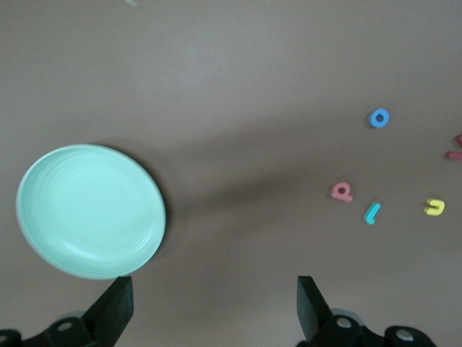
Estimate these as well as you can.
### Compared to 140mm, is the green plate at column 90, row 207 wider?
yes

### Estimate the distance between the camera and the green plate at column 90, row 207. Measure in mm.
399

